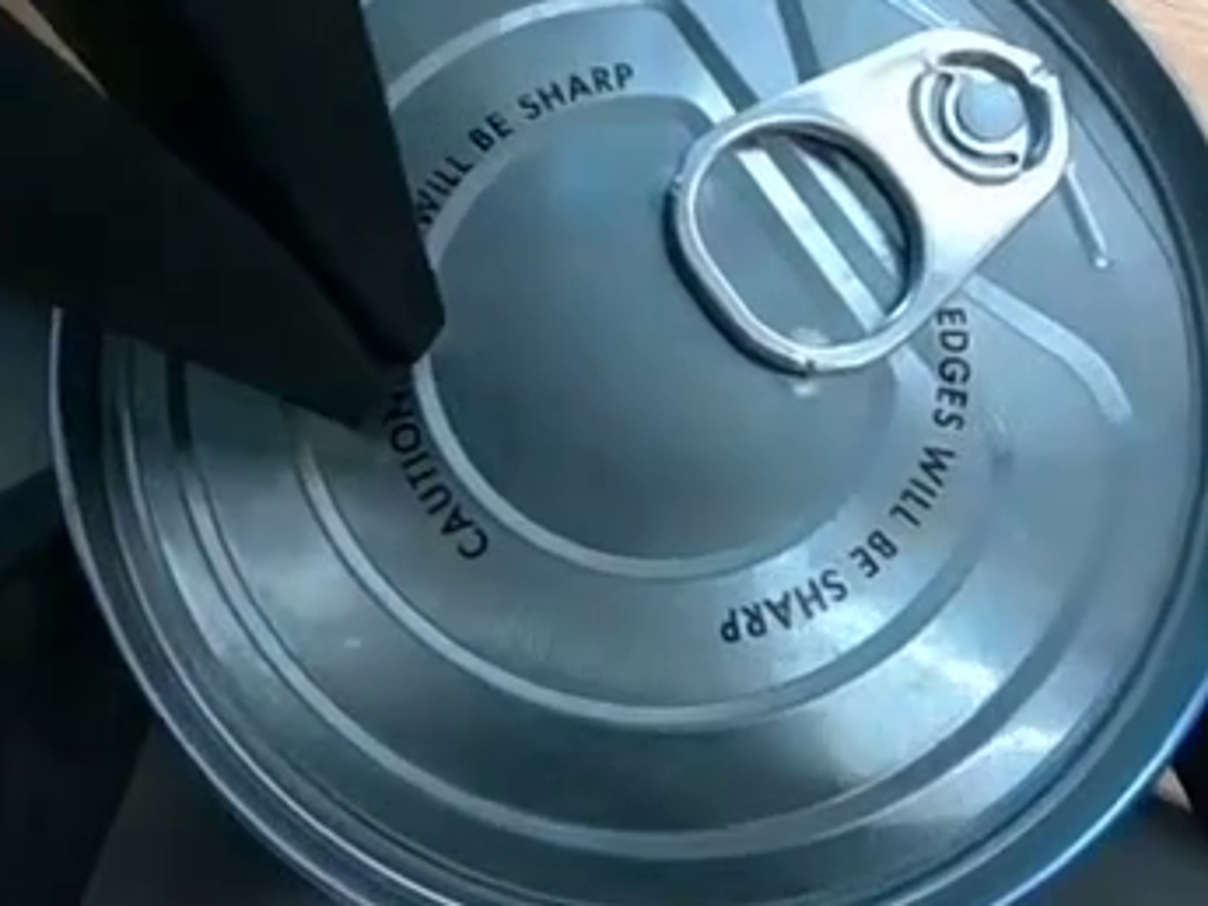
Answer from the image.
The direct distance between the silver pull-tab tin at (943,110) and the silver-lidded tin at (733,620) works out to 3.9 centimeters.
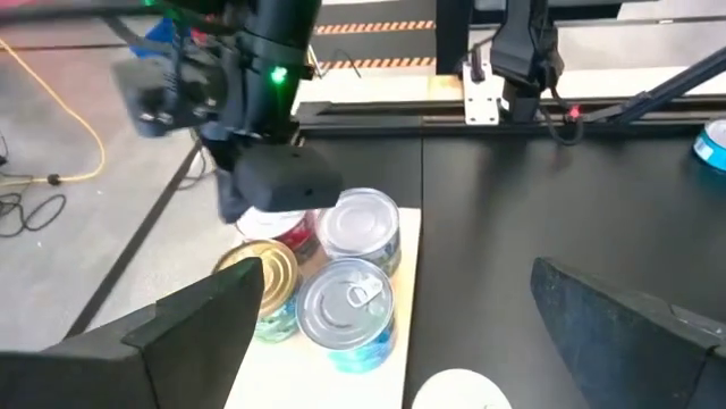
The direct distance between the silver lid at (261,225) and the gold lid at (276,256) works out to 4.9 centimeters.
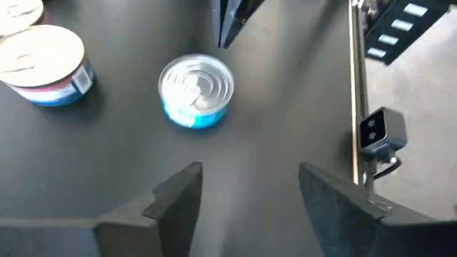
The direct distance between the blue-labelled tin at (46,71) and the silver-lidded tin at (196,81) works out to 15.3 centimeters.
